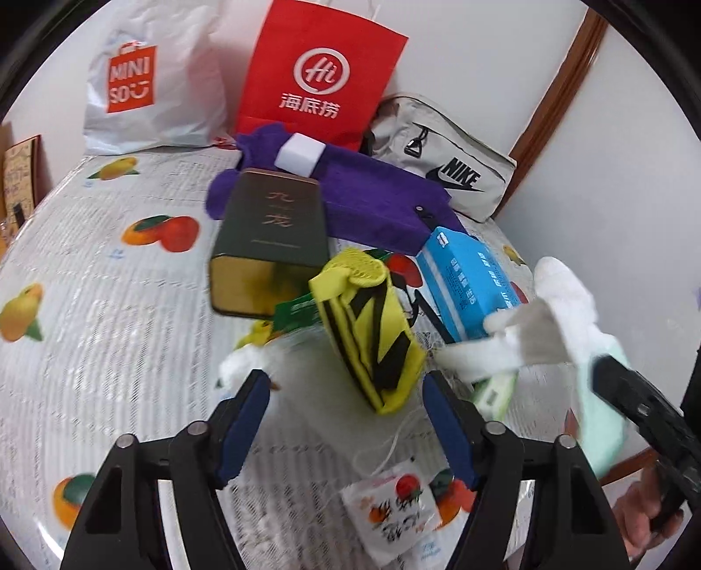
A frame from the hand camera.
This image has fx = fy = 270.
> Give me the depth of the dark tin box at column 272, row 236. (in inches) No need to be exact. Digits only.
6
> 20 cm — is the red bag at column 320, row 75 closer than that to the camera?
no
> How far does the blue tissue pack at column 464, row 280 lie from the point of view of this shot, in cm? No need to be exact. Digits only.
24
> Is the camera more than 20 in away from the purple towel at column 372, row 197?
no
